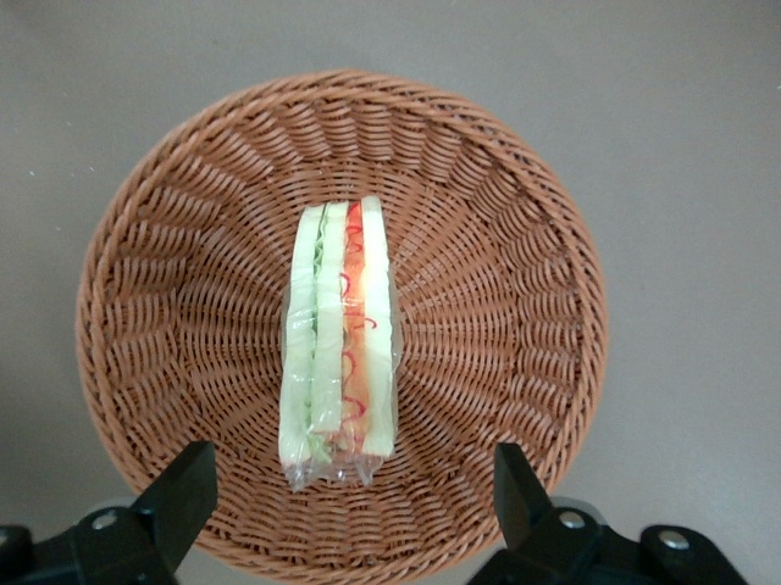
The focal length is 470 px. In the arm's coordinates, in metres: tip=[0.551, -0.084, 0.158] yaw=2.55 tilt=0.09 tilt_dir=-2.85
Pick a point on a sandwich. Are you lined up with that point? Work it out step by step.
Sandwich: pixel (338, 349)
Spot straight below the gripper: (359, 419)
Error right in the image ≈ -0.008 m
Error up in the image ≈ 0.027 m
Image right, in the arm's axes = (cos(yaw), sin(yaw)) = (cos(2.55), sin(2.55)) = (-0.830, 0.558)
Image up, in the arm's axes = (-sin(yaw), cos(yaw)) = (-0.558, -0.830)
Move = error right · image right + error up · image up = -0.008 · (-0.830, 0.558) + 0.027 · (-0.558, -0.830) = (-0.008, -0.027) m
New position = tip + move = (0.551, -0.084) + (-0.008, -0.027) = (0.543, -0.111) m
Distance to move = √((-0.008)² + (-0.027)²) = 0.028 m
Lined up (within 0.02 m)? 0.028 ≥ 0.02, so no
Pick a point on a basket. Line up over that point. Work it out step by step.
Basket: pixel (159, 305)
Spot straight below the gripper: (359, 419)
Error right in the image ≈ -0.122 m
Error up in the image ≈ 0.038 m
Image right, in the arm's axes = (cos(yaw), sin(yaw)) = (cos(2.55), sin(2.55)) = (-0.830, 0.558)
Image up, in the arm's axes = (-sin(yaw), cos(yaw)) = (-0.558, -0.830)
Move = error right · image right + error up · image up = -0.122 · (-0.830, 0.558) + 0.038 · (-0.558, -0.830) = (0.080, -0.100) m
New position = tip + move = (0.551, -0.084) + (0.080, -0.100) = (0.631, -0.184) m
Distance to move = √(0.080² + (-0.100)²) = 0.128 m
Lined up to begin with (within 0.02 m)? 0.128 ≥ 0.02, so no
